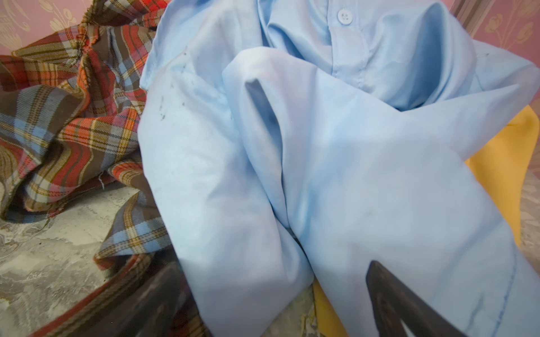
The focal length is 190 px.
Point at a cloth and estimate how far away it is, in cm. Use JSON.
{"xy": [321, 111], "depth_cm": 11.9}
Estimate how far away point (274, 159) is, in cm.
11.5
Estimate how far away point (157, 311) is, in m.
0.081
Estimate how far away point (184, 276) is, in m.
0.096
